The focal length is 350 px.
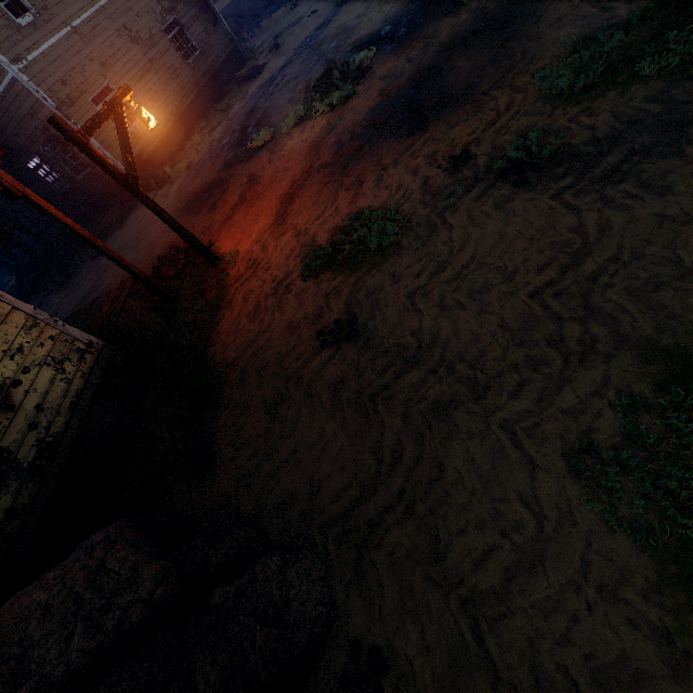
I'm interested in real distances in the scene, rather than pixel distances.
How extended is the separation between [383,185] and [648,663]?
6.17 m

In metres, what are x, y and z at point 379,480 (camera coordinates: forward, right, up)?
(3.35, 0.32, -1.29)

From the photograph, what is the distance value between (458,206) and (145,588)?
534 centimetres

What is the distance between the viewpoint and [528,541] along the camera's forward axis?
254 centimetres

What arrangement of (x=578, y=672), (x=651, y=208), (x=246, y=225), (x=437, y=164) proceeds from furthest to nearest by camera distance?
(x=246, y=225), (x=437, y=164), (x=651, y=208), (x=578, y=672)

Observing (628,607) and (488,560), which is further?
(488,560)

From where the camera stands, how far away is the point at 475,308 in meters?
3.78

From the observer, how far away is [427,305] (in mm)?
4109

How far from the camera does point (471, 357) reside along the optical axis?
3.51 meters

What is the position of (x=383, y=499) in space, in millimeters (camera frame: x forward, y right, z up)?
(3205, 346, -1417)

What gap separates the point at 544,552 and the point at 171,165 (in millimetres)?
18595

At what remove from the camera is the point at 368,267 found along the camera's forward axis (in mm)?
5035

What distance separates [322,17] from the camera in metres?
15.7

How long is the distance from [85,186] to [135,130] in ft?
11.5

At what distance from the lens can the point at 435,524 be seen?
290 centimetres

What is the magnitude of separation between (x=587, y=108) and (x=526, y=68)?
1812 mm

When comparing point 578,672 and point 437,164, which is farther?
point 437,164

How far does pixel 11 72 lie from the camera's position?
11.4m

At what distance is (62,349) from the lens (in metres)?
5.31

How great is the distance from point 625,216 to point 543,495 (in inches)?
113

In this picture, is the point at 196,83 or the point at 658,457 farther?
the point at 196,83

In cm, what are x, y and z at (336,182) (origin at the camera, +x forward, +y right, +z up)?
(692, -21, 328)

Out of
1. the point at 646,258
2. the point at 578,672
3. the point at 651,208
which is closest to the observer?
the point at 578,672
